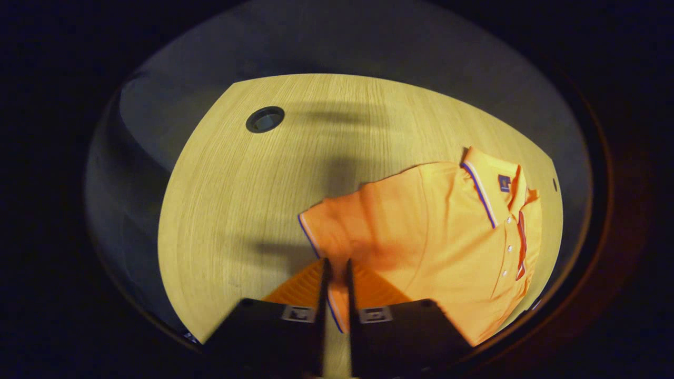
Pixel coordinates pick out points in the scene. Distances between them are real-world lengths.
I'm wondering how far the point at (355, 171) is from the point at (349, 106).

11 centimeters

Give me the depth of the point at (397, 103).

20 centimeters

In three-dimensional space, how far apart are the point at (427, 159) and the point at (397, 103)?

11 centimeters

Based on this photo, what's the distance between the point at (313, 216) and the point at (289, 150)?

9 centimeters

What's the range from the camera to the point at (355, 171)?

17 centimeters

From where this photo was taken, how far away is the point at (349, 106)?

19 centimeters

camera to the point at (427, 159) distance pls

17 centimeters

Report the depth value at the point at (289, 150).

17 centimeters

